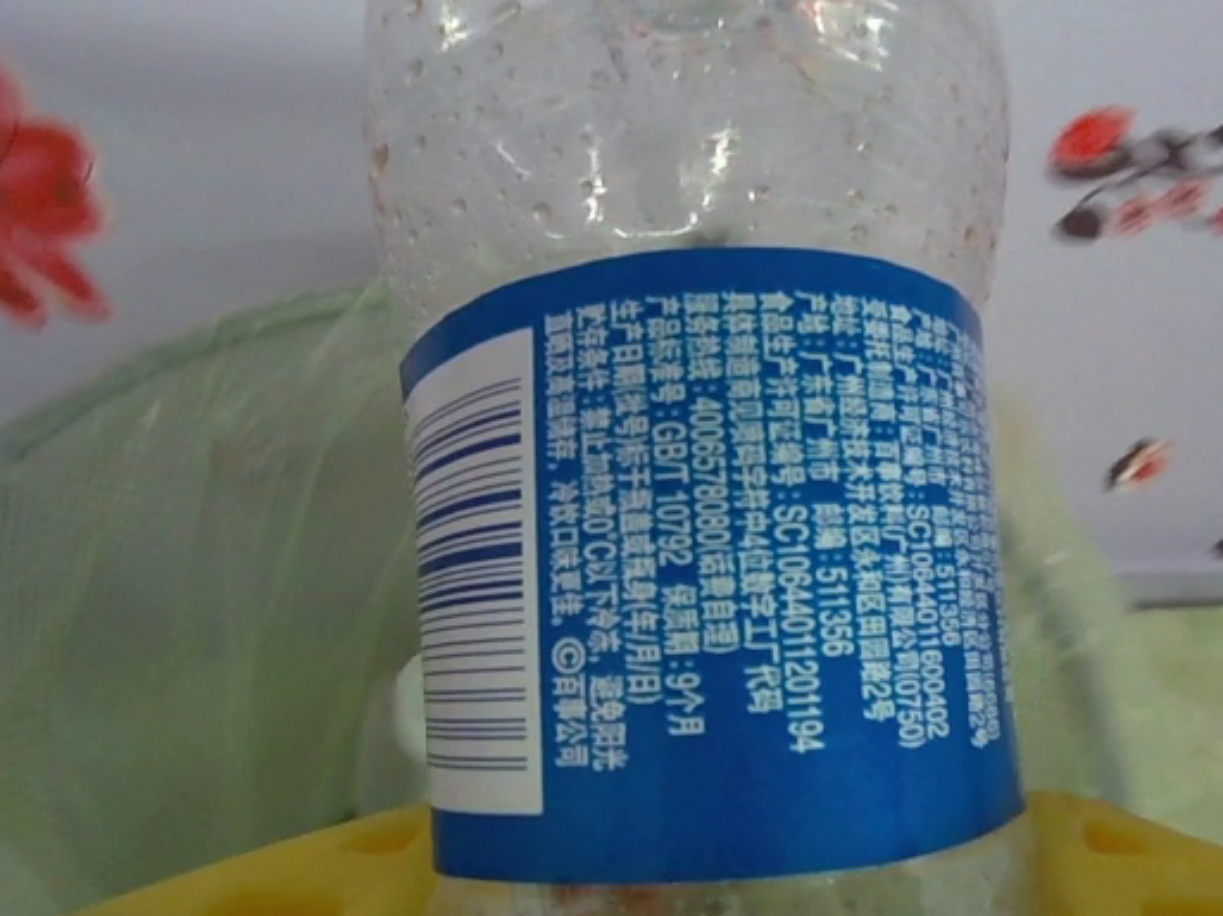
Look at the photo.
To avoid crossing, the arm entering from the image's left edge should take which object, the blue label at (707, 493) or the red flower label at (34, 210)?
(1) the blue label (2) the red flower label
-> (2)
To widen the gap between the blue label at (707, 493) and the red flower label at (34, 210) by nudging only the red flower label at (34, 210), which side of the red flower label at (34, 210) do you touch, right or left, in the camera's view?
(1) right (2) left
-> (1)
